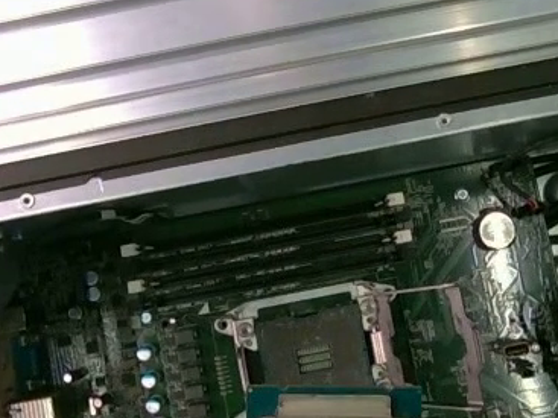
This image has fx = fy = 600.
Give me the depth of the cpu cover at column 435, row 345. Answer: About 13.0 in.
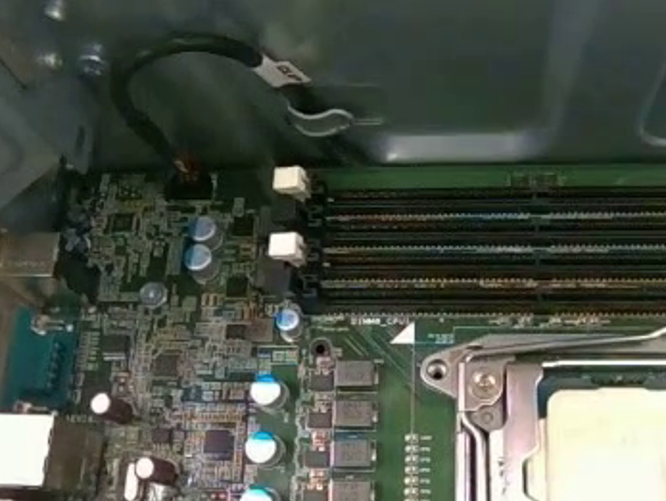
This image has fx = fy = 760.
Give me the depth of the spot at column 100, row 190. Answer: About 9.4 in.
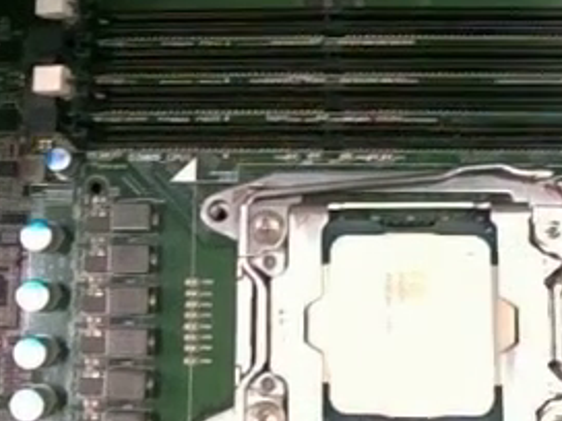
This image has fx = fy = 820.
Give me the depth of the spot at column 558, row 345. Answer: About 7.7 in.
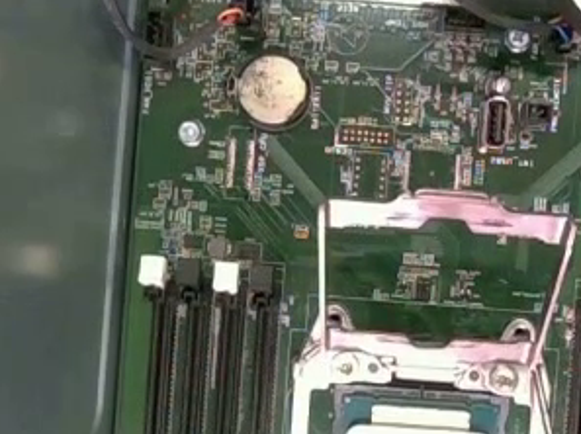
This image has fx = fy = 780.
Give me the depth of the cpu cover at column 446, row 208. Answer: About 8.8 in.
